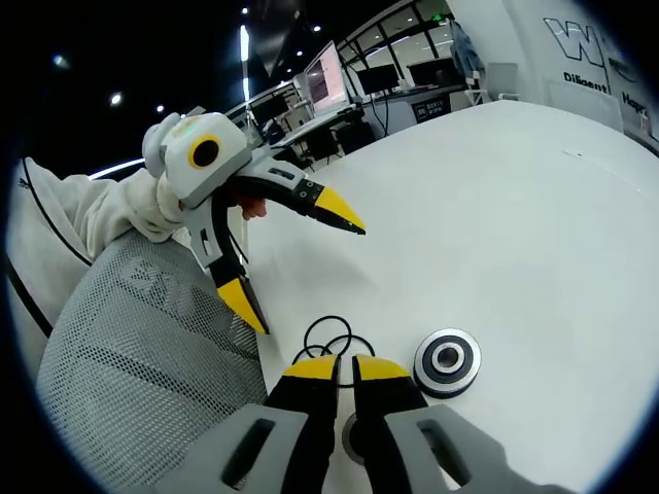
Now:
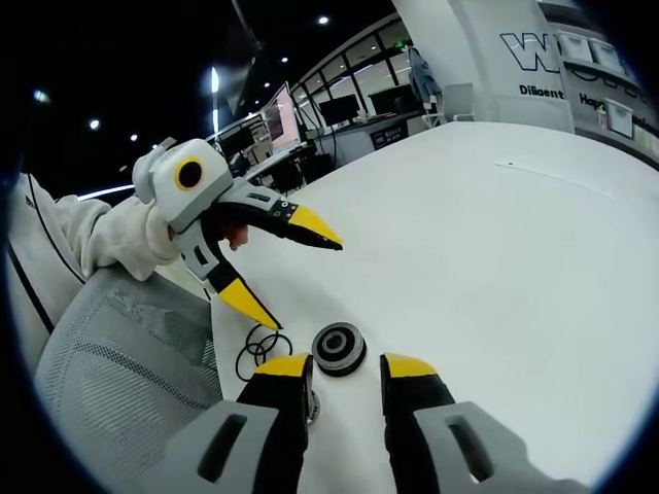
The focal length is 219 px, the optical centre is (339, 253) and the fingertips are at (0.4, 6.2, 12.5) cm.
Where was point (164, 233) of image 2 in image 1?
[175, 204]
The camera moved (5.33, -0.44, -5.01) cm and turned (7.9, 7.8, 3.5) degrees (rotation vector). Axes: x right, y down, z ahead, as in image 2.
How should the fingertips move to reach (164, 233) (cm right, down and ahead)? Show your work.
Same point in image 1: (175, 204)
Lens distortion: too large to triangulate
Depth by eye: about 17.6 cm
Right of the camera: about -18.6 cm
Down from the camera: about -2.2 cm
From the fingertips = (right, down, depth) - fingertips = (-18.6, -2.2, 17.6) - (0.4, 6.2, 12.5) = (-19.0, -8.4, 5.1) cm
Between the fingers? no
